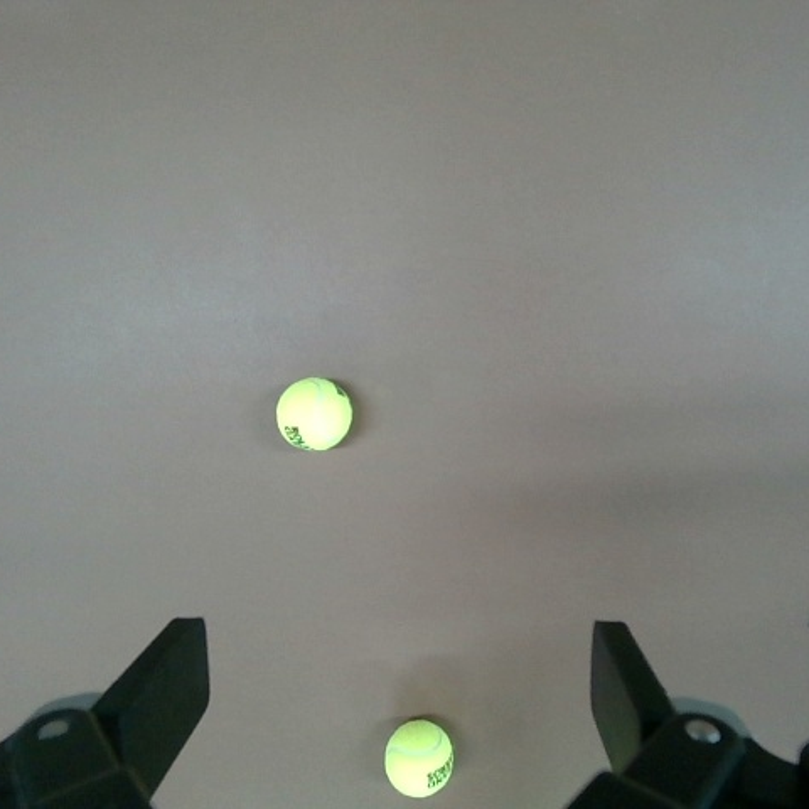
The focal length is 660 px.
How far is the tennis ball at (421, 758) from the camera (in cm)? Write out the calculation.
Real size ≈ 6.5 cm
Opposite edges: (385, 758), (452, 758)
Apparent size = 452 - 385 = 67 px
Depth = focal length * real size / apparent size = 660 * 6.5 / 67 = 64.0 cm
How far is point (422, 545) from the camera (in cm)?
65.6
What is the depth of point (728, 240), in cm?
63.0
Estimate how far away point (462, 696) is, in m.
0.674
